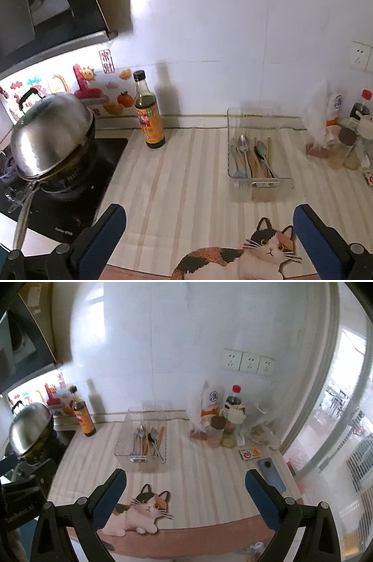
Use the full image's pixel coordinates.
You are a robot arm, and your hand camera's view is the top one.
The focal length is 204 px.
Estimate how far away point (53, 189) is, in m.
0.420
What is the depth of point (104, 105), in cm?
63.3
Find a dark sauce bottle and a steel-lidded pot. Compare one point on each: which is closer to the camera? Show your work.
Dark sauce bottle: at (149, 111), depth ≈ 51.4 cm
Steel-lidded pot: at (51, 136), depth ≈ 37.3 cm
Compare the depths: 37.3 < 51.4
Closer to the camera: steel-lidded pot
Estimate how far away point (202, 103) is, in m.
0.616
